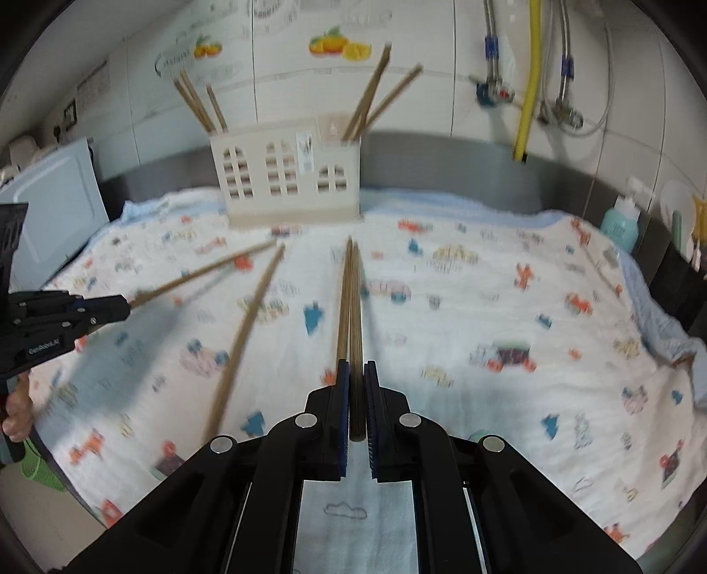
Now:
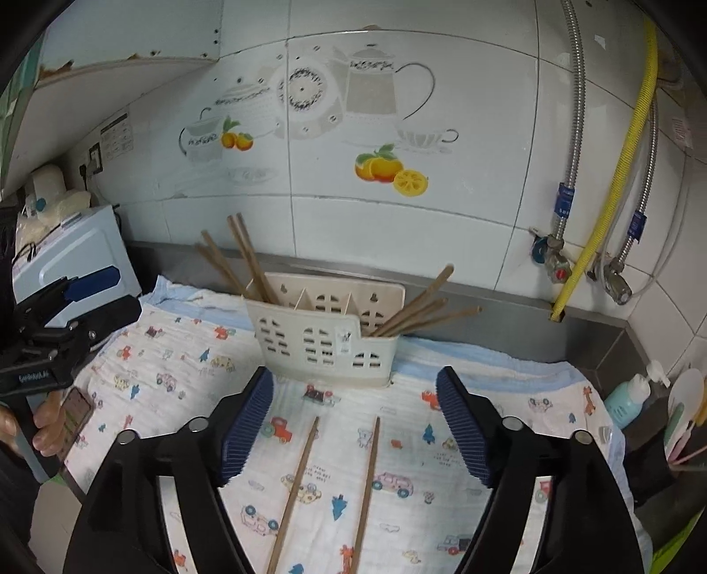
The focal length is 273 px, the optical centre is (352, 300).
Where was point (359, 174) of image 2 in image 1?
[312, 51]
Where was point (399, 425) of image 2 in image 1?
[377, 242]
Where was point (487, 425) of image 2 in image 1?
on the gripper
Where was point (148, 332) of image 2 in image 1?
[112, 242]
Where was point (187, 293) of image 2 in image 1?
[153, 205]
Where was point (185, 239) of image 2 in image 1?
[154, 155]
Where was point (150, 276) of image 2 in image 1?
[118, 208]
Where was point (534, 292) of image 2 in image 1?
[490, 138]
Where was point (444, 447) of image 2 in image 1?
[437, 257]
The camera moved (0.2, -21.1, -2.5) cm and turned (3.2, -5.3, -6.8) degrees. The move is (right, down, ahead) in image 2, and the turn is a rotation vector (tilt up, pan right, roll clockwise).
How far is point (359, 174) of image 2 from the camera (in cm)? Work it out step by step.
In image 1: (312, 51)
Lens distortion: too large to triangulate
Estimated depth: about 34.4 cm
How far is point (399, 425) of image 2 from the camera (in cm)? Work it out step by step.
In image 1: (377, 242)
Lens distortion: too large to triangulate
Estimated depth: about 33.4 cm
